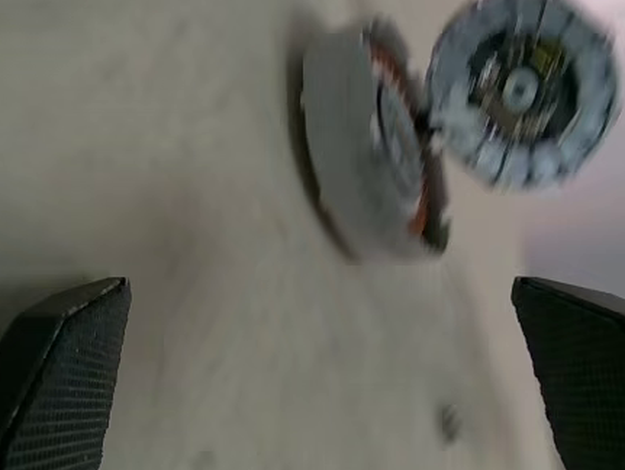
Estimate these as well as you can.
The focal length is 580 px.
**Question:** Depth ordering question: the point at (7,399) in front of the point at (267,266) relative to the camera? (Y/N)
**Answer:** Y

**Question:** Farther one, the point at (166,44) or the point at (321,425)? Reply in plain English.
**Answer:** The point at (321,425) is further away.

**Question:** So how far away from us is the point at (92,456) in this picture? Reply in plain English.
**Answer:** It's roughly 7.9 cm from the lens.

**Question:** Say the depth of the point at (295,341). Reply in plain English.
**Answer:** I'd estimate 16.3 cm.

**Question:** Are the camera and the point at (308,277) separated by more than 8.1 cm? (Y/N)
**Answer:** Y

